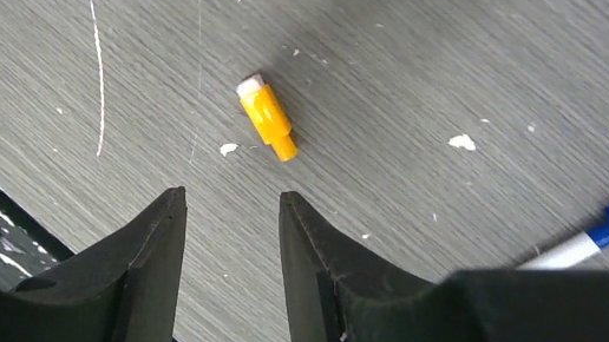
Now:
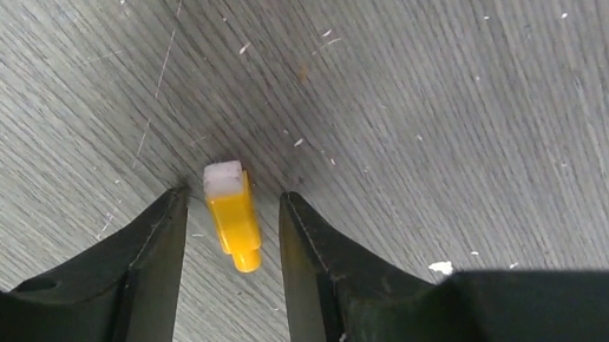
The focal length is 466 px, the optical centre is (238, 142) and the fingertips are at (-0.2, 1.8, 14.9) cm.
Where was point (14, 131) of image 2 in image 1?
[131, 90]
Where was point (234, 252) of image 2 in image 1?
[271, 142]
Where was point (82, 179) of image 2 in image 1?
[171, 116]
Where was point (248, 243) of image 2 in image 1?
[280, 130]
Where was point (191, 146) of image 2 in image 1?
[229, 74]
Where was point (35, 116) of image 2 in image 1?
[140, 76]
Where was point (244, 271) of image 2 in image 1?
[285, 159]
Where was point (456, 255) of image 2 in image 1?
[466, 126]
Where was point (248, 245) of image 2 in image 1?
[280, 132]
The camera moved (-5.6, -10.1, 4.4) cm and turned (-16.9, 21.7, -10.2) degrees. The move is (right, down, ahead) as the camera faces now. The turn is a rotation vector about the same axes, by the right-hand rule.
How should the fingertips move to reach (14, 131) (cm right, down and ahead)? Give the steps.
In image 1: (131, 90)
Lens distortion: small
Without the rotation = (131, 90) rotated by (16.9, -21.7, 10.2) degrees = (-77, -128)
Disparity in y = -128 - 131 = -259 px
Pixels from centre = -128 - 142 = -270 px
Depth = (focal length · move down - pixels from centre · move ahead) / disparity = (466 · (-10.1) - (-270) · 4.4) / (-259) = (-4706.6 - (-1188)) / (-259) = -3518.6 / (-259) = 13.6 cm
Right of the camera = (x - centre x) · depth / focal length = (14 - 238) · 13.6 / 466 = -6.5 cm
Down from the camera = (y - centre y) · depth / focal length = (131 - 142) · 13.6 / 466 = -0.3 cm
Offset = (right, down, depth) - fingertips = (-6.5, -0.3, 13.6) - (-0.2, 1.8, 14.9) = (-6.3, -2.1, -1.3) cm
Would closing now pinch that exact spot? no
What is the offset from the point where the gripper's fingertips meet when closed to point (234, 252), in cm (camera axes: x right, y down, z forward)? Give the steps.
In image 1: (271, 142)
Lens distortion: small
Without the rotation = (271, 142) rotated by (16.9, -21.7, 10.2) degrees = (99, -14)
Disparity in y = -14 - 252 = -266 px
Pixels from centre = -14 - 142 = -156 px
Depth = (focal length · move down - pixels from centre · move ahead) / disparity = (466 · (-10.1) - (-156) · 4.4) / (-266) = (-4706.6 - (-686.4)) / (-266) = -4020.2 / (-266) = 15.1 cm
Right of the camera = (x - centre x) · depth / focal length = (234 - 238) · 15.1 / 466 = -0.1 cm
Down from the camera = (y - centre y) · depth / focal length = (252 - 142) · 15.1 / 466 = 3.6 cm
Offset = (right, down, depth) - fingertips = (-0.1, 3.6, 15.1) - (-0.2, 1.8, 14.9) = (0.1, 1.8, 0.2) cm
Would closing now pinch that exact spot? maybe
